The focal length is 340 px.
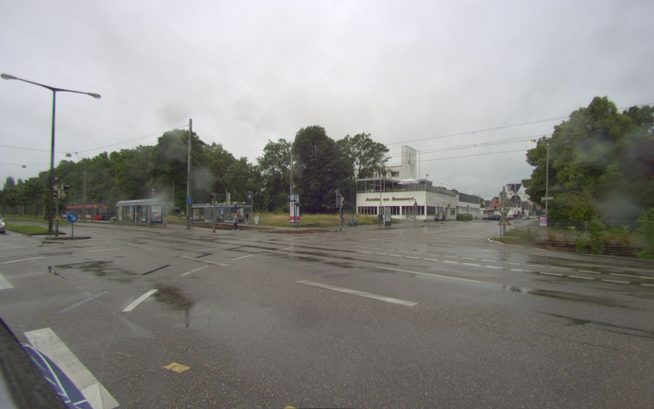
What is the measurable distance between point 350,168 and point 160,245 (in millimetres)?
52679

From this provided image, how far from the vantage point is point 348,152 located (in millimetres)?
70425

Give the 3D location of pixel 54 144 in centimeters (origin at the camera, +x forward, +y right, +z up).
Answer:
(2396, -1884, 404)

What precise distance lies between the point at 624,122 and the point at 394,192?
31.1m

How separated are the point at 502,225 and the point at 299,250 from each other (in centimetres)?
1610

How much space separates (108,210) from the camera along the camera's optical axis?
73534 millimetres

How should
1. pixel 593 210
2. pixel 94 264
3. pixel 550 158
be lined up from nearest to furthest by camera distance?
1. pixel 94 264
2. pixel 593 210
3. pixel 550 158

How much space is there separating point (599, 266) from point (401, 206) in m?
44.1

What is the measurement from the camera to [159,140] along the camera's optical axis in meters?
69.8

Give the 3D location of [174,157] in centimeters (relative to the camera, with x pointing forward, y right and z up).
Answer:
(6906, -2992, 895)

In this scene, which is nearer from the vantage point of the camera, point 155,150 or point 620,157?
point 620,157

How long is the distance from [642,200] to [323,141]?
4935cm

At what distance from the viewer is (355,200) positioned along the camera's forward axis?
7408 centimetres

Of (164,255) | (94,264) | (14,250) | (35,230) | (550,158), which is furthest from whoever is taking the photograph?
(550,158)

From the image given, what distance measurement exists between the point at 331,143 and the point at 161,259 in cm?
5469

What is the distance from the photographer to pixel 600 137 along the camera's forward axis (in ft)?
145

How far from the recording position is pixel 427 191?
55997 mm

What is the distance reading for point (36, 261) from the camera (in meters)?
10.4

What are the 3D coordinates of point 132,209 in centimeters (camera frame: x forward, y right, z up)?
(4316, -2402, -76)

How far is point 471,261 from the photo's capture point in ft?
37.8

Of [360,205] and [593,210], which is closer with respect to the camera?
[593,210]

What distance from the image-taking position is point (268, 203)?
7331 centimetres
